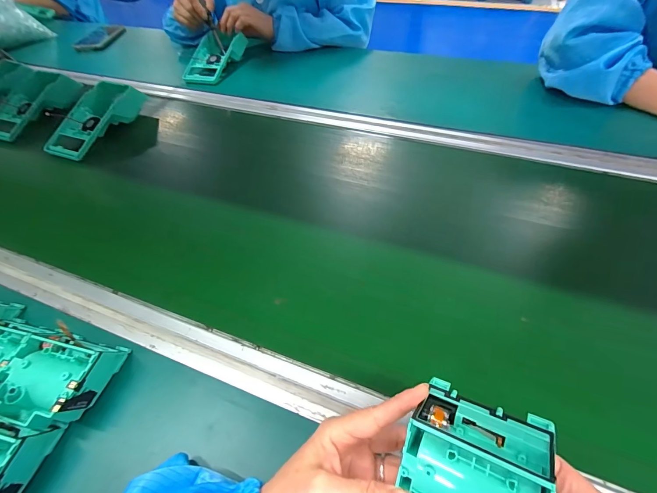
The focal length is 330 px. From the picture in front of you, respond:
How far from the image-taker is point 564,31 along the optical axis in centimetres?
56.3

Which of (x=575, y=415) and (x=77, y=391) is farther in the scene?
(x=575, y=415)

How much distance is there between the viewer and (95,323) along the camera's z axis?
35.4 cm

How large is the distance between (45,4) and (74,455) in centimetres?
138.3

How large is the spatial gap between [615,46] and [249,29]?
71.4 cm

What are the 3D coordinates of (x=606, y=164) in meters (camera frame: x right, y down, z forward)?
(0.401, -0.118, 0.473)

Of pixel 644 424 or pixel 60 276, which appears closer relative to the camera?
pixel 60 276

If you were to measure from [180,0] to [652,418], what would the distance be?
121.5 cm

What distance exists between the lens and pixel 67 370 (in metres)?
0.281

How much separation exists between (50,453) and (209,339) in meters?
0.151

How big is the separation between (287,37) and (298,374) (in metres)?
0.765

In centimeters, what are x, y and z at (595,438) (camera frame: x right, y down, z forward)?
(49.8, 35.7, 61.2)

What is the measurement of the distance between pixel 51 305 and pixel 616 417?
2.972 feet

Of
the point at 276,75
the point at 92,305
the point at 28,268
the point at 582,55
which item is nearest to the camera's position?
the point at 92,305

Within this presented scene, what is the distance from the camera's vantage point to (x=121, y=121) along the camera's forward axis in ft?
1.951

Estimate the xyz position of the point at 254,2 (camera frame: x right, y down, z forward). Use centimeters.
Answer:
(-17.7, -58.6, 78.9)

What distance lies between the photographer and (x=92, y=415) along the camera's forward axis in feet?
0.984

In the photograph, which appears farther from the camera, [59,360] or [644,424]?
[644,424]

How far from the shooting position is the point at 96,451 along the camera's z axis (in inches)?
11.53

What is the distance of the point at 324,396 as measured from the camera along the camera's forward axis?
0.295 m

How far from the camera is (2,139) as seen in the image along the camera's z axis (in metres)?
0.583

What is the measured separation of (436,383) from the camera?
223 millimetres

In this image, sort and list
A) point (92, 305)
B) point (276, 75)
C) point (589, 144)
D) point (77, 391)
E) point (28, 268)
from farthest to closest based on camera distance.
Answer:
1. point (276, 75)
2. point (589, 144)
3. point (28, 268)
4. point (92, 305)
5. point (77, 391)
